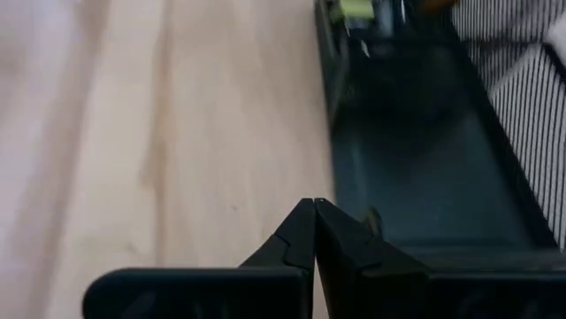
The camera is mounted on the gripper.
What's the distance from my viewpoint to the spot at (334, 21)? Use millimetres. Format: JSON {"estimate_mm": 187}
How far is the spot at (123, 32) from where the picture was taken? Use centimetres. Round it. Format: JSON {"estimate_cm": 21}
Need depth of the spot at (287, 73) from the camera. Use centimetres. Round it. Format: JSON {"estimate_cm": 19}
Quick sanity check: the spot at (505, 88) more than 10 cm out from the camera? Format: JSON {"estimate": true}
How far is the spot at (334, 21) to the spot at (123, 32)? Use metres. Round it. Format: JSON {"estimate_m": 0.15}
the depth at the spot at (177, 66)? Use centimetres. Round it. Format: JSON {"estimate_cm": 19}
